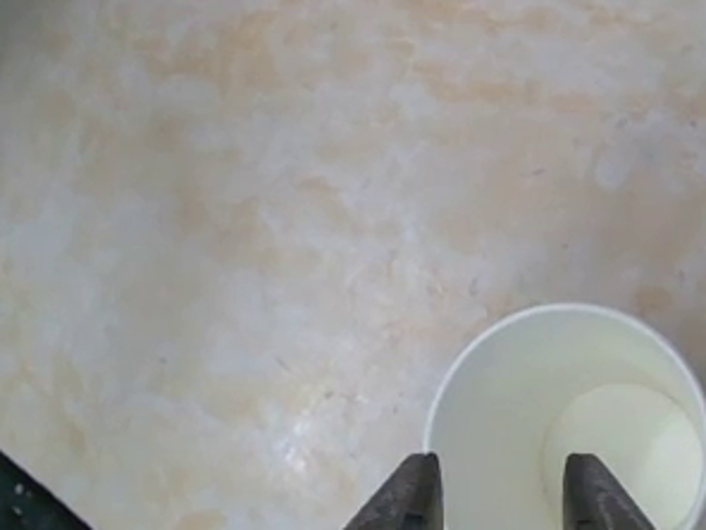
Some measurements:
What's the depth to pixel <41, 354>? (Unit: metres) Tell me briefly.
Looking through the camera, pixel <41, 354> is about 0.505m away.
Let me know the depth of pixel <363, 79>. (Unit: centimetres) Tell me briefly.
Along the camera's viewing axis, pixel <363, 79> is 46.3cm out.
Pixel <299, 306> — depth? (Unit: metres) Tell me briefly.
Along the camera's viewing axis, pixel <299, 306> is 0.451m out.
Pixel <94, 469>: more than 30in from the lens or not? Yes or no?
no
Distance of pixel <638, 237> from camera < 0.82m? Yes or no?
yes
